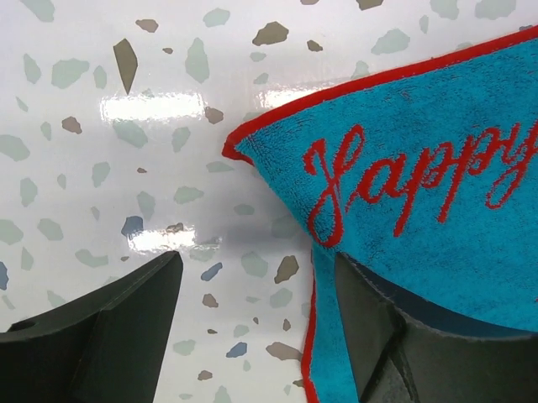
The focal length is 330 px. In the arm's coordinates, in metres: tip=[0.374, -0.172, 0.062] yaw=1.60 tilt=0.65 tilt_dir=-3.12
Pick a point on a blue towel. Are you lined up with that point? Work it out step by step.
Blue towel: pixel (404, 167)
Spot straight below the gripper: (258, 229)
Error right in the image ≈ 0.083 m
Error up in the image ≈ 0.038 m
Image right, in the arm's axes = (cos(yaw), sin(yaw)) = (cos(1.60), sin(1.60)) = (-0.029, 1.000)
Image up, in the arm's axes = (-sin(yaw), cos(yaw)) = (-1.000, -0.029)
Move = error right · image right + error up · image up = 0.083 · (-0.029, 1.000) + 0.038 · (-1.000, -0.029) = (-0.040, 0.082) m
Goal = tip + move = (0.374, -0.172) + (-0.040, 0.082) = (0.334, -0.090) m
Distance to move = √((-0.040)² + 0.082²) = 0.091 m
Lined up (within 0.02 m)? 0.091 ≥ 0.02, so no
